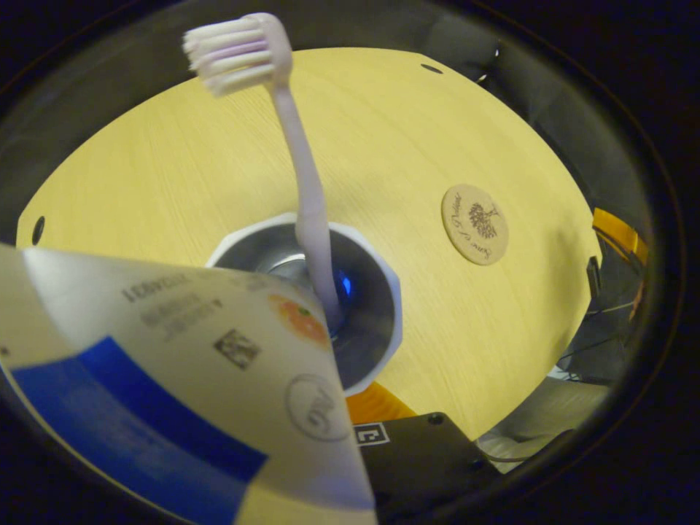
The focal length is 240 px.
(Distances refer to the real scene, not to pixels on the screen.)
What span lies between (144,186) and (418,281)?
304 mm

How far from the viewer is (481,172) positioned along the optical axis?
0.792 feet

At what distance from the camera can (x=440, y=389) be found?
7.31 inches

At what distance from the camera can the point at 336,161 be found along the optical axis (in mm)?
206

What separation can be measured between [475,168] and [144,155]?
412mm

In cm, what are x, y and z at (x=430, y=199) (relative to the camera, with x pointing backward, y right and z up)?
(-21.8, 8.4, 7.1)

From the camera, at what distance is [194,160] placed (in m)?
0.179

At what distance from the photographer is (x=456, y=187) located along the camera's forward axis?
227 mm

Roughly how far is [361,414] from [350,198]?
0.185 m

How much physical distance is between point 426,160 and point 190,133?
276 mm

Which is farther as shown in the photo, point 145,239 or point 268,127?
point 268,127

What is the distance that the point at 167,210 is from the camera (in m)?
0.166

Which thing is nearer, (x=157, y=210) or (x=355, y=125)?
(x=157, y=210)

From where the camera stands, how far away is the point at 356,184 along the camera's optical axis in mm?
205

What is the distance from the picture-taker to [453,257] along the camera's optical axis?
21.2 cm

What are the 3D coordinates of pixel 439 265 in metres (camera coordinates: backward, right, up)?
(-0.207, 0.085, -0.003)

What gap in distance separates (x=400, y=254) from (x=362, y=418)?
15.2 cm

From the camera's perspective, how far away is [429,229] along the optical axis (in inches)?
8.32

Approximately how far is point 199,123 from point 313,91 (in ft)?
0.508

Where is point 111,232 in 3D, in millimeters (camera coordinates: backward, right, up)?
(-147, -252, 39)

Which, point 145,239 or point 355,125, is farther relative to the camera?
point 355,125
